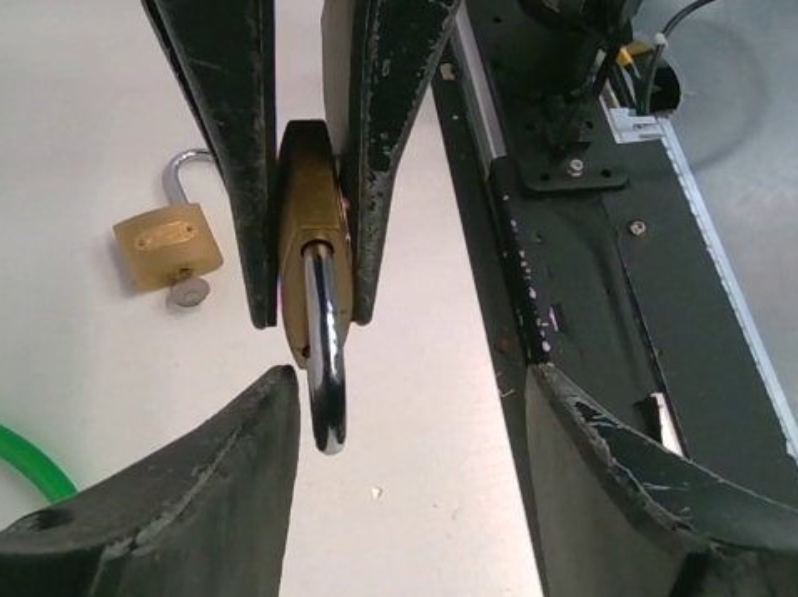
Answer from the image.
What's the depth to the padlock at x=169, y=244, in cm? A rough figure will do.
38

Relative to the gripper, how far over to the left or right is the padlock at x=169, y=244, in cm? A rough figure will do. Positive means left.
13

